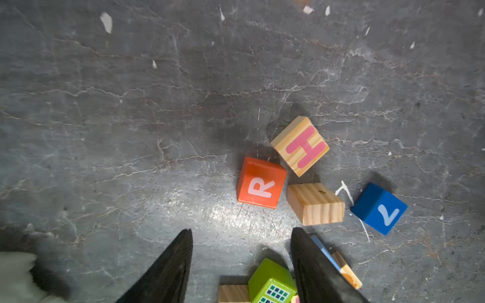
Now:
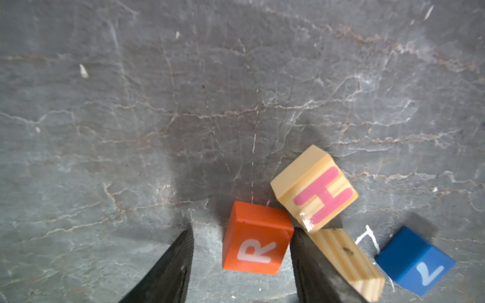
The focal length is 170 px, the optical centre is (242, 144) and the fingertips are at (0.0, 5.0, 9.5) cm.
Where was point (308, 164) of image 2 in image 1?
[295, 124]
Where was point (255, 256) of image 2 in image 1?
[260, 191]
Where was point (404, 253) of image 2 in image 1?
[368, 199]
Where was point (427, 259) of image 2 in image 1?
[385, 202]
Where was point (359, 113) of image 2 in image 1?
[329, 94]
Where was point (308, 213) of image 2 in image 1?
[296, 159]
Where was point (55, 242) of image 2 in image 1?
[118, 184]
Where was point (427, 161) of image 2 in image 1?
[380, 131]
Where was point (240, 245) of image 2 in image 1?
[250, 182]
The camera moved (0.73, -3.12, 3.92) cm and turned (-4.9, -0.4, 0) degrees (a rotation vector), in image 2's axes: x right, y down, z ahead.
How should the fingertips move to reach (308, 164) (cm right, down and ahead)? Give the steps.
Same point in image 1: (295, 124)
Lens distortion: small
With the camera's turn undone = (295, 124) rotated by (4.9, 0.4, 0) degrees = (297, 109)
Parallax in y = 109 - 164 = -55 px
Pixels from centre = 109 - 144 = -35 px
Depth = (focal length · move down - pixels from centre · move ahead) / parallax = (170 · (-3.12) - (-35) · 3.92) / (-55) = (-530.4 - (-137.2)) / (-55) = -393.2 / (-55) = 7.1 cm
Right of the camera = (x - centre x) · depth / focal length = (308 - 242) · 7.1 / 170 = 2.8 cm
Down from the camera = (y - centre y) · depth / focal length = (164 - 144) · 7.1 / 170 = 0.8 cm
Offset = (right, down, depth) - fingertips = (2.8, 0.8, 7.1) - (0.0, 5.0, 9.5) = (2.8, -4.2, -2.4) cm
Between the fingers? no
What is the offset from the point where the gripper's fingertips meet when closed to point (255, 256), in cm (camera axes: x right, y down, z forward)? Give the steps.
Same point in image 1: (260, 191)
Lens distortion: small
With the camera's turn undone = (260, 191) rotated by (4.9, 0.4, 0) degrees = (261, 176)
Parallax in y = 176 - 256 = -80 px
Pixels from centre = 176 - 144 = 32 px
Depth = (focal length · move down - pixels from centre · move ahead) / parallax = (170 · (-3.12) - 32 · 3.92) / (-80) = (-530.4 - 125.44) / (-80) = -655.84 / (-80) = 8.2 cm
Right of the camera ≈ 0.6 cm
Down from the camera ≈ 5.1 cm
Offset = (right, down, depth) - fingertips = (0.6, 5.1, 8.2) - (0.0, 5.0, 9.5) = (0.6, 0.1, -1.3) cm
Between the fingers? yes
